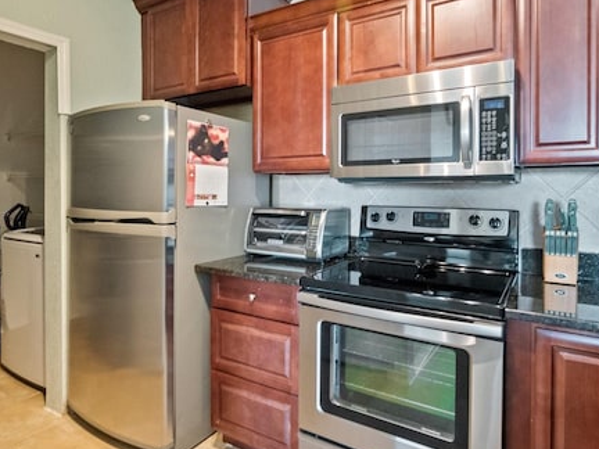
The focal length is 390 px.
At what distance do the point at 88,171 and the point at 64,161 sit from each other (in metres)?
0.34

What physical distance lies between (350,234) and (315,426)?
93 cm

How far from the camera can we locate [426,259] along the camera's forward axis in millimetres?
1752

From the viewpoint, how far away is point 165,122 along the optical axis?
1.74m

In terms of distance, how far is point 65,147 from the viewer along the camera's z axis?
227cm

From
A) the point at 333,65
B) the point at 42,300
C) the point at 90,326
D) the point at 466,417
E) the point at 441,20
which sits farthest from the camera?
the point at 42,300

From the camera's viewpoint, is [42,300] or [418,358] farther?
[42,300]

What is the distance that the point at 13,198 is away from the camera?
12.7ft

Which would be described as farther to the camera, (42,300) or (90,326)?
(42,300)

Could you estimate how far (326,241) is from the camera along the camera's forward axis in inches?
74.2

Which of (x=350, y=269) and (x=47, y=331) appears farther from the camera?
(x=47, y=331)

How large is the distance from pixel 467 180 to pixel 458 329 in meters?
0.77

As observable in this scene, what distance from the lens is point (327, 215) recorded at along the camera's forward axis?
6.25ft

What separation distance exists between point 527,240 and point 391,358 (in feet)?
2.65

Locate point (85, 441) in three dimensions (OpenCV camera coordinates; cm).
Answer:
(-107, 109, 215)

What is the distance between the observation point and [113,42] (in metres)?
2.41

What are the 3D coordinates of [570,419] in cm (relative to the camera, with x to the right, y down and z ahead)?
(79, 56, 110)

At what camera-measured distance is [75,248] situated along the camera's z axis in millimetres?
2178

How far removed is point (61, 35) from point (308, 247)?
5.86 feet

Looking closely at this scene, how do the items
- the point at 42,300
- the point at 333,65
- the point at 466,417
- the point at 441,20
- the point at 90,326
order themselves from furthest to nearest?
the point at 42,300 > the point at 90,326 > the point at 333,65 > the point at 441,20 > the point at 466,417

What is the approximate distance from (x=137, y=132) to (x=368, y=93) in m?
1.05

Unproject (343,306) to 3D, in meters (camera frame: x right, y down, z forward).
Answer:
(0.17, 0.30, 1.46)

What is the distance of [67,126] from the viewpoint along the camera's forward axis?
7.38 ft
